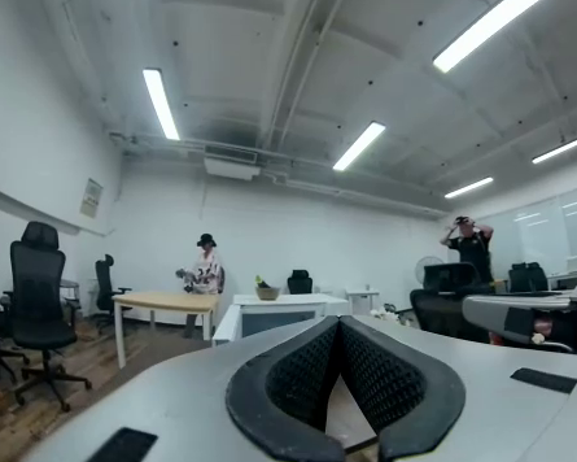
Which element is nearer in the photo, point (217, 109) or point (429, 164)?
point (217, 109)

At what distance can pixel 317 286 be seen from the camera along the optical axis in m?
3.884

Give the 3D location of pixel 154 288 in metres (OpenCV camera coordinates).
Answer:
(-2.451, 1.040, 3.324)

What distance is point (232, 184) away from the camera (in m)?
3.968

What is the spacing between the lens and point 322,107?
2.759m

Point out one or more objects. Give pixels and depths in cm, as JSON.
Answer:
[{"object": "microwave", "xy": [279, 314], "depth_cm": 72.2}]

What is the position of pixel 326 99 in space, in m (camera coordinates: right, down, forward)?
(0.500, -2.018, 2.598)

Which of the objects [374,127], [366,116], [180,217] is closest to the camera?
[374,127]

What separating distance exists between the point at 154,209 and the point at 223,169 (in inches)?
61.30

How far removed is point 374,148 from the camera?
3.628m

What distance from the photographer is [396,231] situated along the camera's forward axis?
4519mm

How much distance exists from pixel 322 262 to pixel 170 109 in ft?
11.809

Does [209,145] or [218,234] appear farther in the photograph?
[218,234]

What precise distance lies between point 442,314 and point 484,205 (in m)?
5.187

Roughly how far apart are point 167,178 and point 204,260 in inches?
77.44

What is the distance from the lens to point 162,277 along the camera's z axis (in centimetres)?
339.3

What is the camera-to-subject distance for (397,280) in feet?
13.953

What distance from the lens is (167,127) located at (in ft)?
7.804
